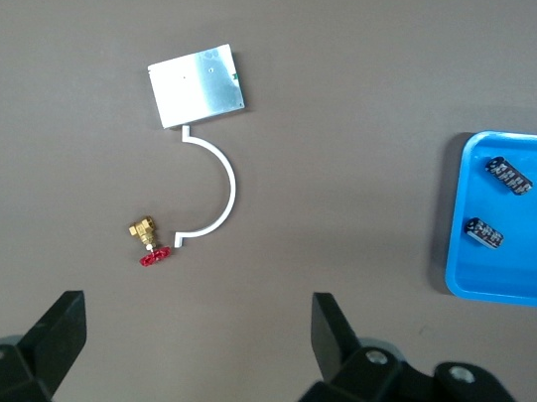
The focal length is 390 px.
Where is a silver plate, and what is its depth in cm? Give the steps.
Pixel: (196, 86)
Edge pixels: (156, 98), (237, 75)
Apparent span = √((237 - 156)² + (98 - 75)²) = 84 px
True span ≈ 12.9 cm
Distance from the camera = focal length × true span / apparent span = 390 × 12.9 / 84 = 59.9 cm
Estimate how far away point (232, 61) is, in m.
0.581
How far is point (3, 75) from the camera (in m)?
0.642
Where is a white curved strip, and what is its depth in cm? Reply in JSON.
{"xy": [181, 235], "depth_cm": 62.4}
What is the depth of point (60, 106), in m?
0.641
